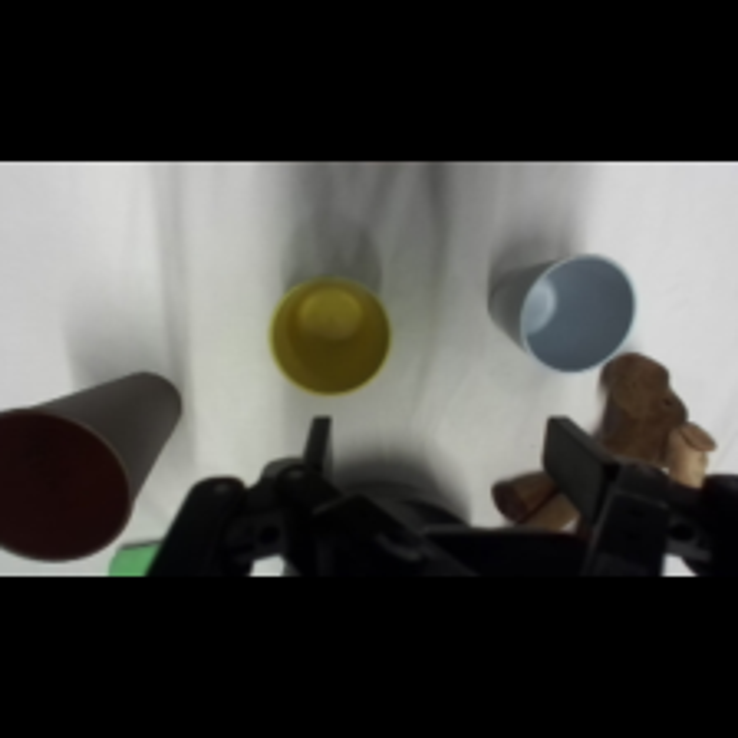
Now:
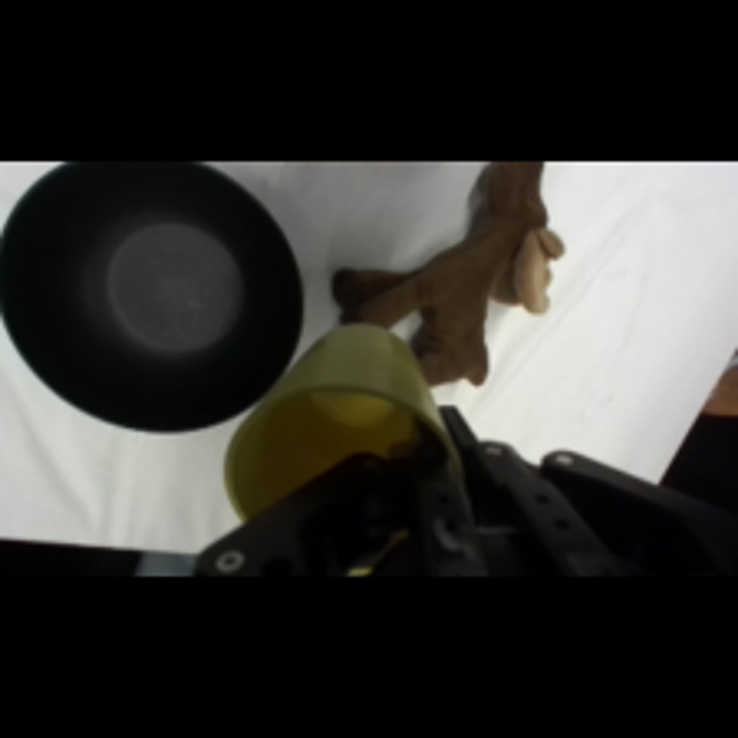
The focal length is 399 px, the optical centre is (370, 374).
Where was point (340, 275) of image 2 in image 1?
[499, 490]
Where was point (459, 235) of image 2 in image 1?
[592, 422]
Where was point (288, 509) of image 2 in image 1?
on the gripper
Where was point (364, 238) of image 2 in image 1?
[508, 455]
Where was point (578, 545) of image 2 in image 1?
on the gripper
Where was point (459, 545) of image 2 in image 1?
on the gripper
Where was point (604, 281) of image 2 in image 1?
out of view
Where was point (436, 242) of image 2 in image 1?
hidden
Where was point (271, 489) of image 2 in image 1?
out of view
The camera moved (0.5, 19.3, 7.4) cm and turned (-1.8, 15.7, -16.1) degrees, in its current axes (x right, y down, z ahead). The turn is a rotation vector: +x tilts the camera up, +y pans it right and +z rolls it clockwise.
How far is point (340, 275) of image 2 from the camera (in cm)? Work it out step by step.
Match in image 1: (499, 490)
Lens distortion: small
With the camera's turn undone = (499, 490) rotated by (1.8, -15.7, 16.1) degrees = (353, 487)
Disparity in y = 487 - 275 = 212 px
Pixels from centre = 487 - 374 = 113 px
Depth = (focal length * move down - pixels from centre * move ahead) / disparity = (399 * 19.3 - 113 * 7.4) / 212 = (7700.7 - 836.2) / 212 = 6864.5 / 212 = 32.4 cm
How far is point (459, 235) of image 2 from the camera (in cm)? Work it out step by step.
Match in image 1: (592, 422)
Lens distortion: small
With the camera's turn undone = (592, 422) rotated by (1.8, -15.7, 16.1) degrees = (448, 445)
Disparity in y = 445 - 235 = 210 px
Pixels from centre = 445 - 374 = 71 px
Depth = (focal length * move down - pixels from centre * move ahead) / disparity = (399 * 19.3 - 71 * 7.4) / 210 = (7700.7 - 525.4) / 210 = 7175.3 / 210 = 34.2 cm
